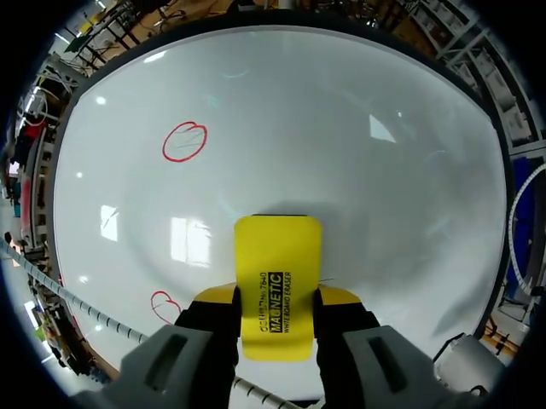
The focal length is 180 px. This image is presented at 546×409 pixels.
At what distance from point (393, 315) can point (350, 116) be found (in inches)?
7.18

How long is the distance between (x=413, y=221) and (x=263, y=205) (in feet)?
0.41

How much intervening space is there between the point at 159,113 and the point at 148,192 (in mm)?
77

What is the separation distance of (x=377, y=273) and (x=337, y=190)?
0.245ft

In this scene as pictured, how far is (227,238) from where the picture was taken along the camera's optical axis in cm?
12.5

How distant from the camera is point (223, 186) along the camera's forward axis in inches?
4.90

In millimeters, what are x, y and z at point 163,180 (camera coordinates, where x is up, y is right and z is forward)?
(24, -94, 126)

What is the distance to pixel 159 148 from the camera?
4.97 inches

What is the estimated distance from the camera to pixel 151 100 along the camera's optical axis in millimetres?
127

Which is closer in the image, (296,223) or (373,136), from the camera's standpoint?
(296,223)

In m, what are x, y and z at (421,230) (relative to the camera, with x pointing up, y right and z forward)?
(-0.019, 0.126, 0.120)

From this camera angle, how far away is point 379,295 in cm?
12.1

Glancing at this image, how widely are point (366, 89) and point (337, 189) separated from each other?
100 mm

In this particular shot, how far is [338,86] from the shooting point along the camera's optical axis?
4.78 inches

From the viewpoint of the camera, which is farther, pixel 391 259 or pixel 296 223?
pixel 391 259

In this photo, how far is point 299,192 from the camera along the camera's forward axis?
0.404 ft

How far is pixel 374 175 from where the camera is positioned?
121mm

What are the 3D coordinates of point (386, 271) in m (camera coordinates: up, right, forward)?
(-0.051, 0.090, 0.121)

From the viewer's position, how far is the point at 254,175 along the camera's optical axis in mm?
124

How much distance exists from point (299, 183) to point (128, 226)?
16.1 centimetres

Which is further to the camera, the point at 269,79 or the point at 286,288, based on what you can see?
the point at 269,79
